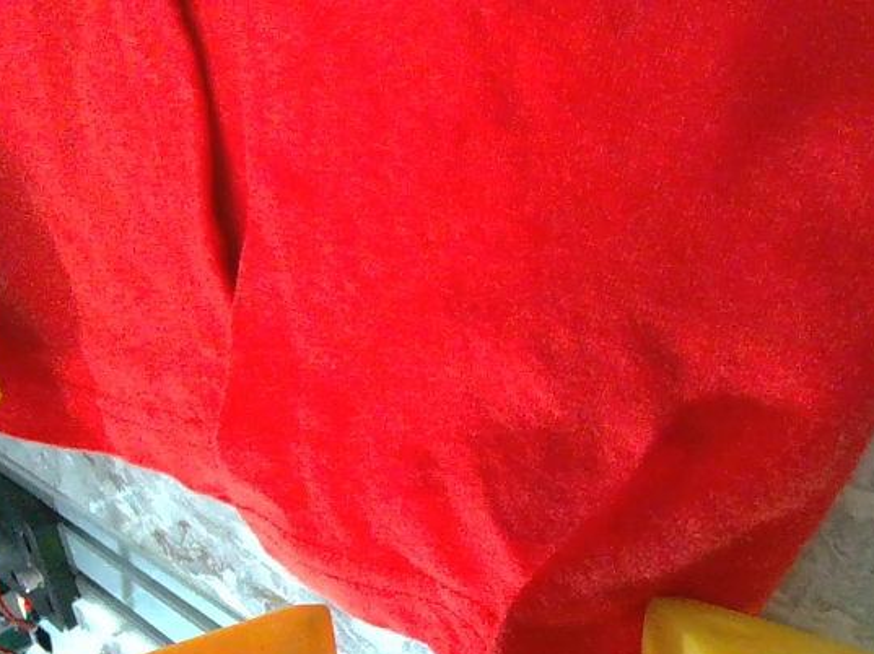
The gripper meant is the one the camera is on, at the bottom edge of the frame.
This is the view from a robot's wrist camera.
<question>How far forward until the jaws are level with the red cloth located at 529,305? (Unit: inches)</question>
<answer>0.8 in</answer>
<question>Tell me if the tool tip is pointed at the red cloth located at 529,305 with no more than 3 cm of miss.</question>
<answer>no</answer>
